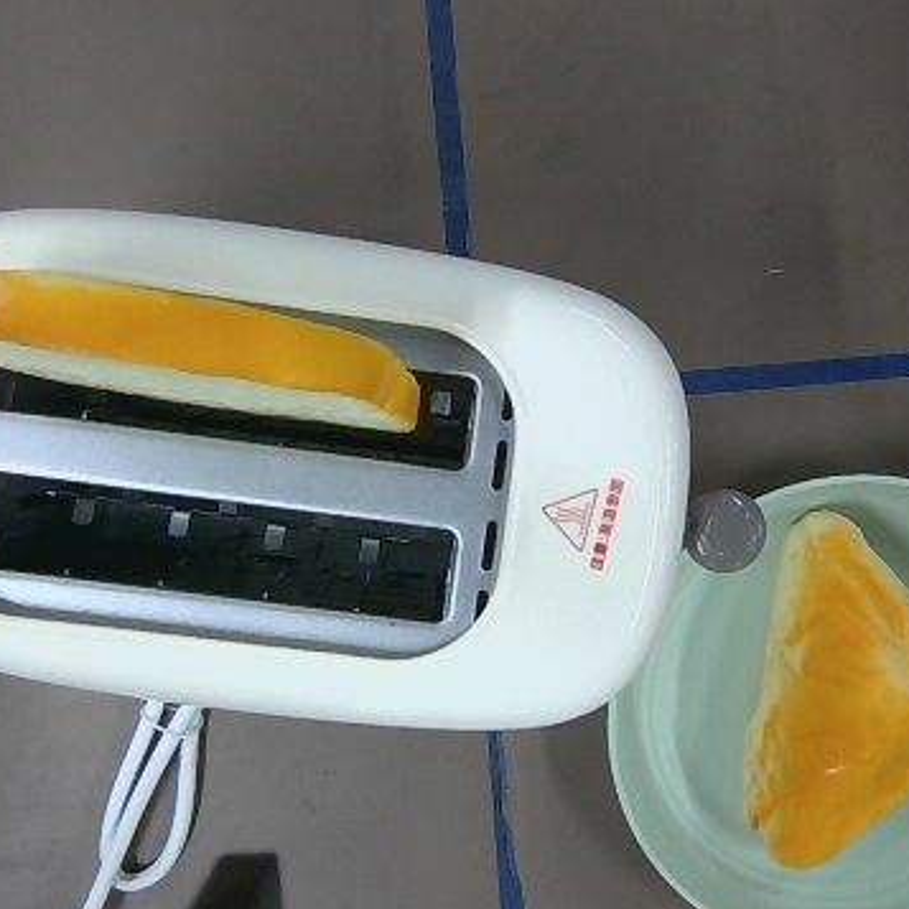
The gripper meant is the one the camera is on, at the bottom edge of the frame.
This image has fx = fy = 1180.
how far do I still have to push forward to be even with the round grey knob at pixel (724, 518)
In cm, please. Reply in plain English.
The along-axis distance from the fingertips to the round grey knob at pixel (724, 518) works out to 18.5 centimeters.
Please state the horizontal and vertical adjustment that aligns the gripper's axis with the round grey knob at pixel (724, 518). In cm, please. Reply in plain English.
You point straight at the round grey knob at pixel (724, 518) after moving 3.9 centimeters right and 2.0 centimeters up.
